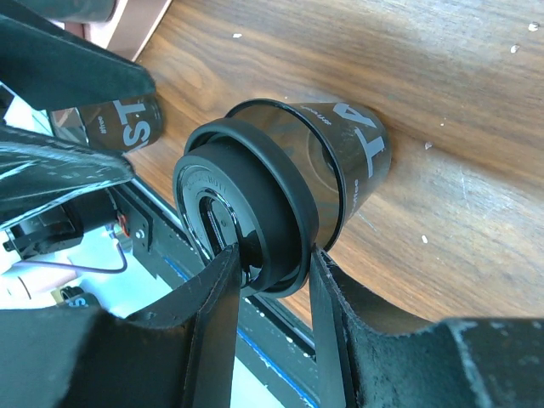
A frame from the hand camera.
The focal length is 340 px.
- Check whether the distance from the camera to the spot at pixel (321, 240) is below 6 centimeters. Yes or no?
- no
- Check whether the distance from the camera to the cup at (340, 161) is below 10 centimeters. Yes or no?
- no
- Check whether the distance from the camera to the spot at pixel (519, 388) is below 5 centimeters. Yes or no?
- yes
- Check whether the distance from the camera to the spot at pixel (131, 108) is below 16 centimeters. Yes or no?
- no
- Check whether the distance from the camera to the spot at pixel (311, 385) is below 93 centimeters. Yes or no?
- yes
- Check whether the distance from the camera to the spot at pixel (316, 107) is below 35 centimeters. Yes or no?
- yes
